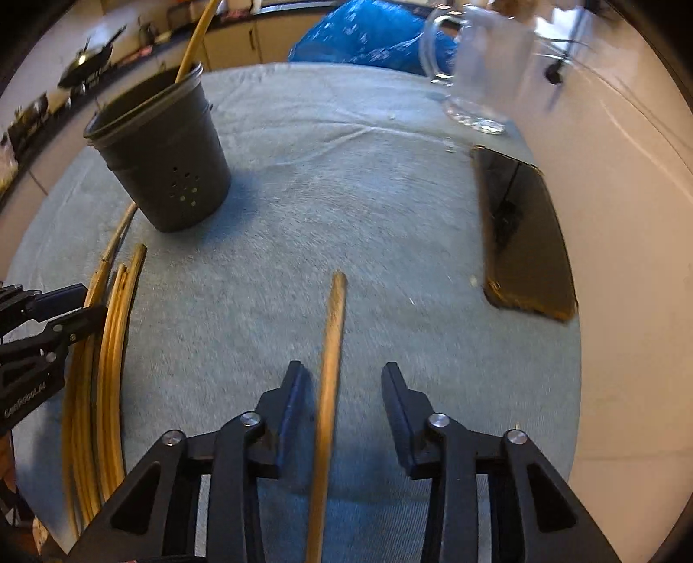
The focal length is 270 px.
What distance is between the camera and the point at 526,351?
0.13 m

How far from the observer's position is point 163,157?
10.8cm

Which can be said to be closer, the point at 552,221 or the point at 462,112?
the point at 552,221

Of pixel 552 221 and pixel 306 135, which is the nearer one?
pixel 552 221

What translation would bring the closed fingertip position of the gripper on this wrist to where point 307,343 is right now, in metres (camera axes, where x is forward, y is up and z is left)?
(0.004, 0.015, 0.018)

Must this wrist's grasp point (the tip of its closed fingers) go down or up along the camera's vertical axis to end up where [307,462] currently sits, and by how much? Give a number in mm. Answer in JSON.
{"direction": "down", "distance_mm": 41}

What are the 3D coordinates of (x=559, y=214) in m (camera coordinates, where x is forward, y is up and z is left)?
(0.166, 0.075, -0.191)

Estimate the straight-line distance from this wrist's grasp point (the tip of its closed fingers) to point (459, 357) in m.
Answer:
0.06

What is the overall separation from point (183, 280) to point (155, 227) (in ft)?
0.20

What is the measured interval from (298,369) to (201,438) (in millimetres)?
53

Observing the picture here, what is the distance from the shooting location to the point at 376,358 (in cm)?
13.1

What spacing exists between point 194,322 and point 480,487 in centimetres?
18.4

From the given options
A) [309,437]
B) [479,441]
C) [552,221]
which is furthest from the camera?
[552,221]

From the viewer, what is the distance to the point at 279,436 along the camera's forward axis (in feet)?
0.24

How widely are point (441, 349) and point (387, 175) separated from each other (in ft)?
0.43

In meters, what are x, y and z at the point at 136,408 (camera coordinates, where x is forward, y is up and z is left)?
(0.113, -0.064, 0.122)

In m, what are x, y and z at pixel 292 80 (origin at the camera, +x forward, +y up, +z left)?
(0.265, 0.297, 0.066)

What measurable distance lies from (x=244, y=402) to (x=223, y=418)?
1.5 centimetres

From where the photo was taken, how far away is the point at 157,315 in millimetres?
137

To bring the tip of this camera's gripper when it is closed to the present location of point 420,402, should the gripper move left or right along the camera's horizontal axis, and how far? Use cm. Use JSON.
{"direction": "right", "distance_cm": 2.8}

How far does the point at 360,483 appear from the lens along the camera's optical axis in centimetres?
10.6

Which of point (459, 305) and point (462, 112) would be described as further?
point (462, 112)

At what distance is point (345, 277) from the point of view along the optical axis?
0.482ft

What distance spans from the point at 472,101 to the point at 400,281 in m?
0.24

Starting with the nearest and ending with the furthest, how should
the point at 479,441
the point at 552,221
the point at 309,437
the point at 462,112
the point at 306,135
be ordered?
the point at 479,441, the point at 309,437, the point at 552,221, the point at 306,135, the point at 462,112

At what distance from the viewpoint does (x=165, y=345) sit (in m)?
0.13

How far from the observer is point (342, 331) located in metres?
0.14
